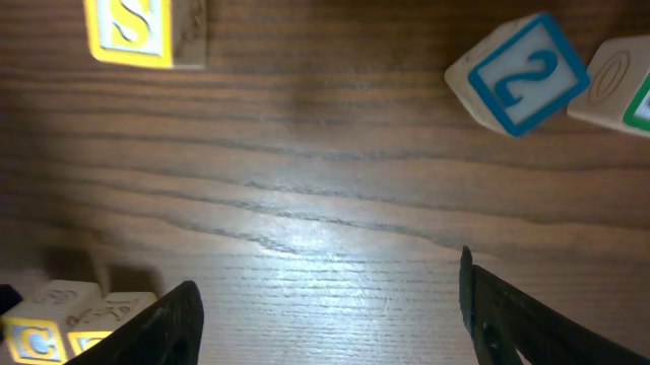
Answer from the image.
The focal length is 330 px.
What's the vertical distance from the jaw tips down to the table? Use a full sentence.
To bring its tips level with the table, the hand must descend 70 millimetres.
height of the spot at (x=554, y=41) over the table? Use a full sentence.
Relative to the table, the height of the spot at (x=554, y=41) is 31 millimetres.
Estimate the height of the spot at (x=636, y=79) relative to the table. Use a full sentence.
Relative to the table, the height of the spot at (x=636, y=79) is 28 millimetres.
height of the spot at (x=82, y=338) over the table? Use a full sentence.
Measured up from the table, the spot at (x=82, y=338) is at 30 millimetres.
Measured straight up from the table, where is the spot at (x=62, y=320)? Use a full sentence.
The spot at (x=62, y=320) is 26 millimetres above the table.
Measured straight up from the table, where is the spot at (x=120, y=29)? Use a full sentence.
The spot at (x=120, y=29) is 31 millimetres above the table.
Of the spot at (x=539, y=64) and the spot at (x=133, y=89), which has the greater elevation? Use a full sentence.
Of the spot at (x=539, y=64) and the spot at (x=133, y=89), the spot at (x=539, y=64) is higher.
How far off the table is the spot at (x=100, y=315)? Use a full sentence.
Measured up from the table, the spot at (x=100, y=315) is at 18 millimetres.
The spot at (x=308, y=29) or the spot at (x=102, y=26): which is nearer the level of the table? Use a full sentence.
The one that's lower is the spot at (x=308, y=29).
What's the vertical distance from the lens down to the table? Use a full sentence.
The lens's height over the table is 148 millimetres.
